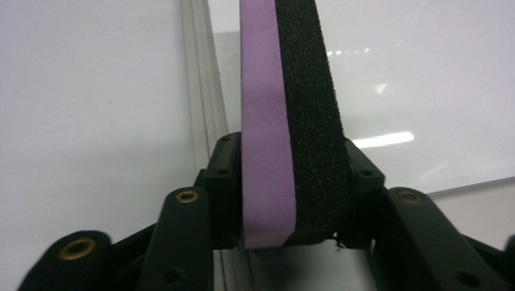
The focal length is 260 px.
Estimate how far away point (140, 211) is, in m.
0.122
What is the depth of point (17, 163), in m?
0.134
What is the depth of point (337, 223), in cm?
6.9
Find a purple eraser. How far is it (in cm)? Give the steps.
Pixel: (269, 182)
Opposite edges: (242, 124), (287, 123)
Size in pixels = √((287 - 242)² + (124 - 123)²) = 45 px
Physical size ≈ 1.3 cm
Depth = focal length · physical size / size in pixels = 260 · 1.3 / 45 = 7.5 cm
